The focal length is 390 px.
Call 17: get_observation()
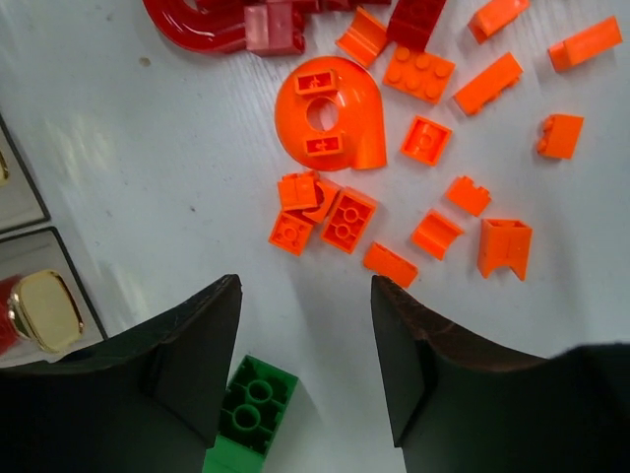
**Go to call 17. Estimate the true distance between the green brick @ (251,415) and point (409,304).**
4.6 inches

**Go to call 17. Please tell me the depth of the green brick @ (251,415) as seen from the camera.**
7.3 inches

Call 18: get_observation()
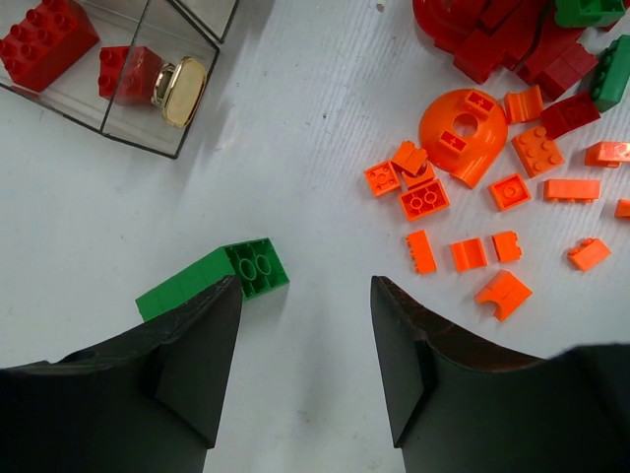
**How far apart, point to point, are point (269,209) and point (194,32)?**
4.7 inches

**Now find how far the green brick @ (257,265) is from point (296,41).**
5.5 inches

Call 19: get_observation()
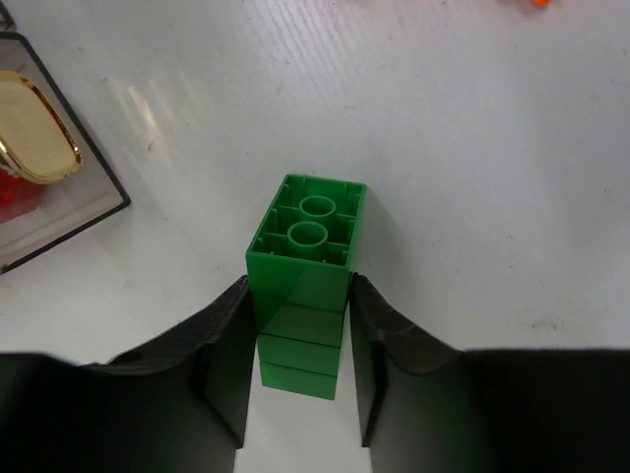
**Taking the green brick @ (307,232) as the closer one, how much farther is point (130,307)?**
3.2 inches

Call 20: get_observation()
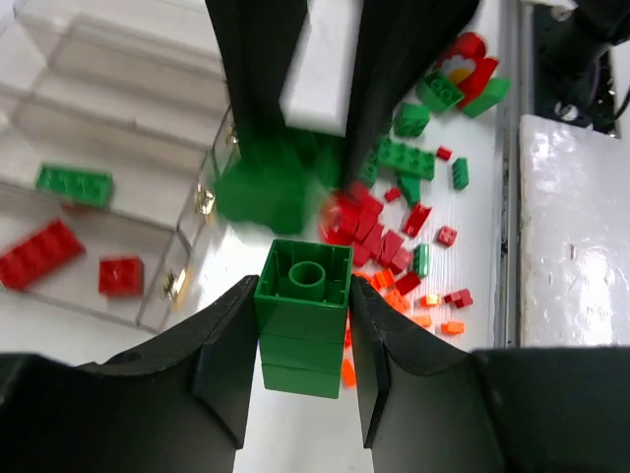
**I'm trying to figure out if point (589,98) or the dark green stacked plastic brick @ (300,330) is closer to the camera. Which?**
The dark green stacked plastic brick @ (300,330)

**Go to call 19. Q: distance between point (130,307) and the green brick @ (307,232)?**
5.3 inches

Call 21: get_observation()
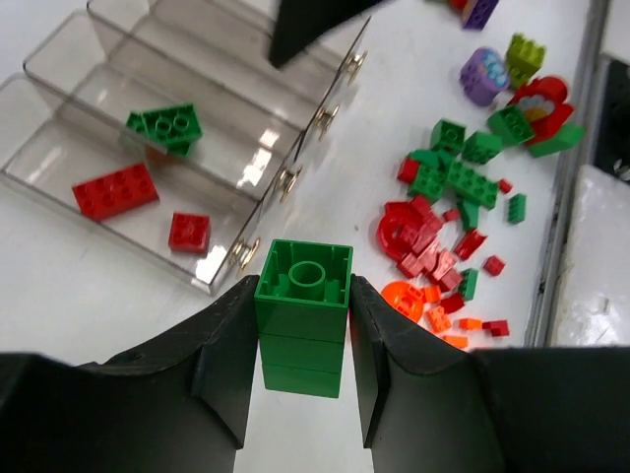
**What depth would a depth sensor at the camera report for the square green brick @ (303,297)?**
5.3 inches

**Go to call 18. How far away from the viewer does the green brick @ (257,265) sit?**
8.7 inches

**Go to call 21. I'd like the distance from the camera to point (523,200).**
17.0 inches

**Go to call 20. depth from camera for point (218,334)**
3.5 inches

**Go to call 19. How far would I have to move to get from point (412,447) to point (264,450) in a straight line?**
8.4 inches

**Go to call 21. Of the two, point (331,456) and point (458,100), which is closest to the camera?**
Point (331,456)

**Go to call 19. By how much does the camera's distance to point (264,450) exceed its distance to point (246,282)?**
4.2 inches

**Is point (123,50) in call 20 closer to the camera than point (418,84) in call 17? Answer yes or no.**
No

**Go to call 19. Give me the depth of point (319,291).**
4.8 inches

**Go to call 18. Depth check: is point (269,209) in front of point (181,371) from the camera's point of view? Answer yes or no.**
No

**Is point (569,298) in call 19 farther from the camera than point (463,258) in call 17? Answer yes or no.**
No

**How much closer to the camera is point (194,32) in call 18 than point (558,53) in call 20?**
9.7 inches

